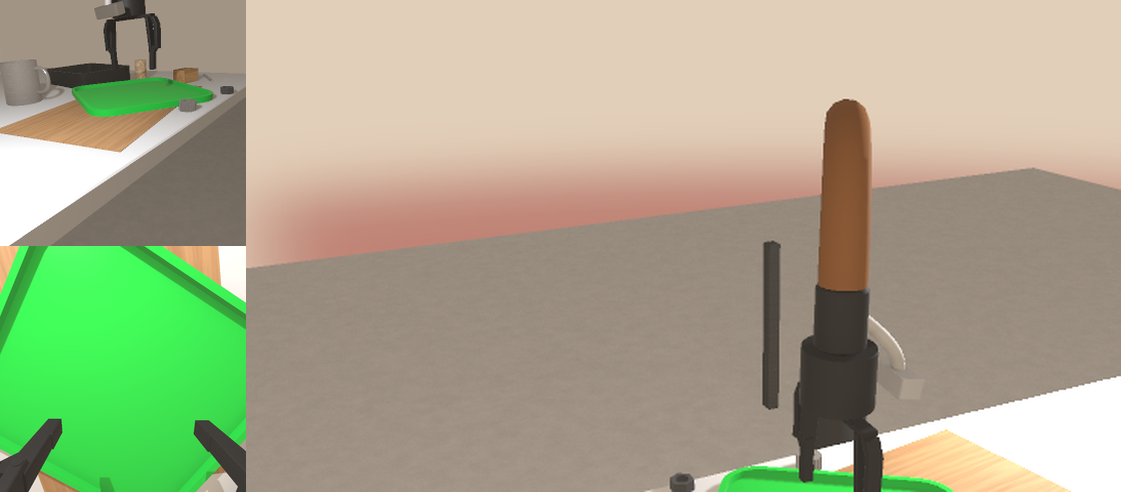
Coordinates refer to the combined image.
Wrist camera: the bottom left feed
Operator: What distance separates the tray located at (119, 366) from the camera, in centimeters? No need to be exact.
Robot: Maybe 17 cm.
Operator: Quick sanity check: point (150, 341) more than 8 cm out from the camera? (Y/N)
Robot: Y
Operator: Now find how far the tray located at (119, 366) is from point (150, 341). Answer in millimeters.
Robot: roughly 42 mm
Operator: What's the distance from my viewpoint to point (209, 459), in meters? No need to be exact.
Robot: It's 0.20 m away.
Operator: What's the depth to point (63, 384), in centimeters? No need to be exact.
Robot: Maybe 17 cm.
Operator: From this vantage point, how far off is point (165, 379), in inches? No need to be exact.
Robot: It's roughly 7 in from the lens.
